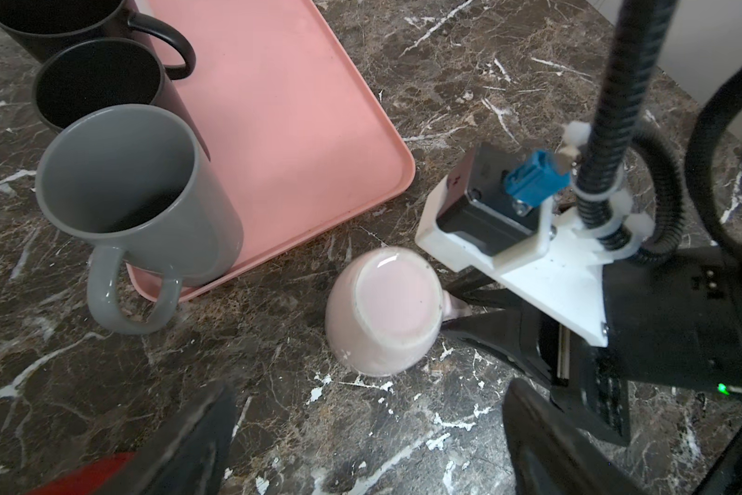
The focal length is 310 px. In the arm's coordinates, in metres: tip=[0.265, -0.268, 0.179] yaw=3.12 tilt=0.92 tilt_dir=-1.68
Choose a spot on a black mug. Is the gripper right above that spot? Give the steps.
Black mug: pixel (57, 1)
Spot straight below the gripper: (337, 389)
Gap right in the picture: about -0.240 m
Gap up in the picture: about 0.265 m
Picture right, in the arm's axes = (cos(yaw), sin(yaw)) = (cos(3.12), sin(3.12)) = (-1.000, 0.022)
Picture up, in the arm's axes = (-sin(yaw), cos(yaw)) = (-0.022, -1.000)
Move = gap right * picture right + gap up * picture up = -0.240 * (-1.000, 0.022) + 0.265 * (-0.022, -1.000) = (0.234, -0.270) m
Target = tip + move = (0.265, -0.268) + (0.234, -0.270) = (0.499, -0.538) m
Length of the move = sqrt(0.234^2 + (-0.270)^2) = 0.357 m
Lined up (within 0.02 m)? 0.357 >= 0.02, so no
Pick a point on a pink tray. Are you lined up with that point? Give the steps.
Pink tray: pixel (311, 157)
Spot straight below the gripper: (337, 389)
Gap right in the picture: about -0.034 m
Gap up in the picture: about 0.198 m
Picture right, in the arm's axes = (cos(yaw), sin(yaw)) = (cos(3.12), sin(3.12)) = (-1.000, 0.022)
Picture up, in the arm's axes = (-sin(yaw), cos(yaw)) = (-0.022, -1.000)
Move = gap right * picture right + gap up * picture up = -0.034 * (-1.000, 0.022) + 0.198 * (-0.022, -1.000) = (0.030, -0.199) m
Target = tip + move = (0.265, -0.268) + (0.030, -0.199) = (0.295, -0.467) m
Length of the move = sqrt(0.030^2 + (-0.199)^2) = 0.201 m
Lined up (within 0.02 m)? 0.201 >= 0.02, so no
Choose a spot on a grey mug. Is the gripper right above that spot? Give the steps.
Grey mug: pixel (128, 190)
Spot straight below the gripper: (337, 389)
Gap right in the picture: about -0.158 m
Gap up in the picture: about 0.122 m
Picture right, in the arm's axes = (cos(yaw), sin(yaw)) = (cos(3.12), sin(3.12)) = (-1.000, 0.022)
Picture up, in the arm's axes = (-sin(yaw), cos(yaw)) = (-0.022, -1.000)
Move = gap right * picture right + gap up * picture up = -0.158 * (-1.000, 0.022) + 0.122 * (-0.022, -1.000) = (0.155, -0.125) m
Target = tip + move = (0.265, -0.268) + (0.155, -0.125) = (0.420, -0.393) m
Length of the move = sqrt(0.155^2 + (-0.125)^2) = 0.199 m
Lined up (within 0.02 m)? 0.199 >= 0.02, so no
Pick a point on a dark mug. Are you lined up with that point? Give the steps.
Dark mug: pixel (104, 72)
Spot straight below the gripper: (337, 389)
Gap right in the picture: about -0.186 m
Gap up in the picture: about 0.201 m
Picture right, in the arm's axes = (cos(yaw), sin(yaw)) = (cos(3.12), sin(3.12)) = (-1.000, 0.022)
Picture up, in the arm's axes = (-sin(yaw), cos(yaw)) = (-0.022, -1.000)
Move = gap right * picture right + gap up * picture up = -0.186 * (-1.000, 0.022) + 0.201 * (-0.022, -1.000) = (0.182, -0.205) m
Target = tip + move = (0.265, -0.268) + (0.182, -0.205) = (0.447, -0.473) m
Length of the move = sqrt(0.182^2 + (-0.205)^2) = 0.274 m
Lined up (within 0.02 m)? 0.274 >= 0.02, so no
